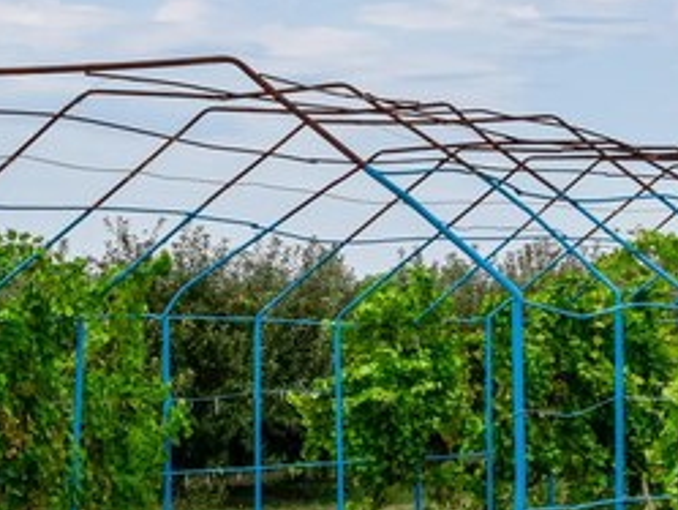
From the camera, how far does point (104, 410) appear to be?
73.8 ft

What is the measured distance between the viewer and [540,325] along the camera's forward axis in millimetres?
27859

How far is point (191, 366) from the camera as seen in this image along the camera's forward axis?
110 feet

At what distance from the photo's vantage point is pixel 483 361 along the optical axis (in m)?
28.3

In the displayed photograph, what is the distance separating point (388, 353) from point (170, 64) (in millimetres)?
8018

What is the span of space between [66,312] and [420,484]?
6.04 meters

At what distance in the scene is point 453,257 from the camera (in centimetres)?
3828

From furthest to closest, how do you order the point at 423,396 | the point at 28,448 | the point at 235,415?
the point at 235,415
the point at 423,396
the point at 28,448

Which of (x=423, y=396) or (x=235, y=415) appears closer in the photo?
(x=423, y=396)

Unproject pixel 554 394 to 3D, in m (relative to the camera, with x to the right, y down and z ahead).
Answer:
(2.52, 1.63, 27.97)

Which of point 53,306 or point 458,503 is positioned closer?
point 53,306

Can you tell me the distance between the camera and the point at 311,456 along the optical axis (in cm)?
2825

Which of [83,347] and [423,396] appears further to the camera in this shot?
[423,396]

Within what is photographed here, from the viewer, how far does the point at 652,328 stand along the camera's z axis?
1086 inches

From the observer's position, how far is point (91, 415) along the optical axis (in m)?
22.4

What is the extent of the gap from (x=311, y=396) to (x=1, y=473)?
5.74 metres

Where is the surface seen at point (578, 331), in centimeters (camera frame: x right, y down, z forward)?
(280, 89, 2786)

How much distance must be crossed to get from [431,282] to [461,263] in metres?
12.1

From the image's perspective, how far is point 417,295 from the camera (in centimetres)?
2711

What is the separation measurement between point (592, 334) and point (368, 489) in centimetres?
343

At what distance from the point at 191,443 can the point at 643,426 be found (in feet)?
25.9

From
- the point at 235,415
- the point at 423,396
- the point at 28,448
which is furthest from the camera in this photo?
the point at 235,415

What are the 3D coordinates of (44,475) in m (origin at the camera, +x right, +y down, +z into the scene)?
(-2.63, 1.98, 21.71)
